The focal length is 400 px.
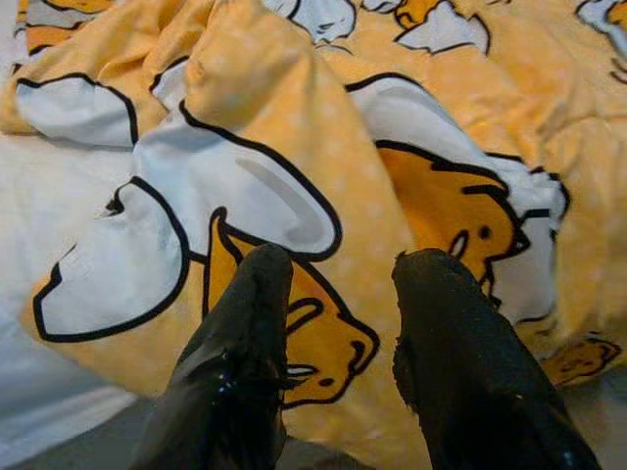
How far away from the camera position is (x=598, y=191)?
1.079 feet

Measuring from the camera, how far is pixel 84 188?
0.30m

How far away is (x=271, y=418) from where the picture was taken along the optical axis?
0.07m

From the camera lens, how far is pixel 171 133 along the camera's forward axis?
27.7 cm

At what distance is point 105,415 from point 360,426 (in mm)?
193

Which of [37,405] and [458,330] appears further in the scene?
[37,405]

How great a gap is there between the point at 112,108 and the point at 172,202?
118 millimetres

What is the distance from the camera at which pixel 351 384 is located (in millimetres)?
299

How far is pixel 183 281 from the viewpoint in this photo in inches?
10.25

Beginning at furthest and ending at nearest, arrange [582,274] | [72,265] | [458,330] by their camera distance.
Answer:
[582,274] → [72,265] → [458,330]

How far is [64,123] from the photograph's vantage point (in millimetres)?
320

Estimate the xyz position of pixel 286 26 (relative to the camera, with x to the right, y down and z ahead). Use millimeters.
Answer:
(-21, -160, 304)

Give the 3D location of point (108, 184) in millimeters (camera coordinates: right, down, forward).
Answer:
(-157, -37, 300)

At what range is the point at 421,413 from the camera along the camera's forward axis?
7.8 centimetres

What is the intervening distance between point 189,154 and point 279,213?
8.0 cm

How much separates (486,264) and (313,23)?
13.63 inches

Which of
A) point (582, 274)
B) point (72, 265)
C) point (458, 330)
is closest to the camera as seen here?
point (458, 330)

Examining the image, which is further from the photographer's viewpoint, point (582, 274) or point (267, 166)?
point (582, 274)

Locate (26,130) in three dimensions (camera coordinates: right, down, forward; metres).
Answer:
(-0.244, -0.087, 0.333)

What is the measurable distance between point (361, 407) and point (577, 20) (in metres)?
0.52

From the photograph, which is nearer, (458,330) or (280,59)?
(458,330)

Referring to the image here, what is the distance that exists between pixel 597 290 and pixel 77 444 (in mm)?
444

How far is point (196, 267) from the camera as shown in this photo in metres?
0.26
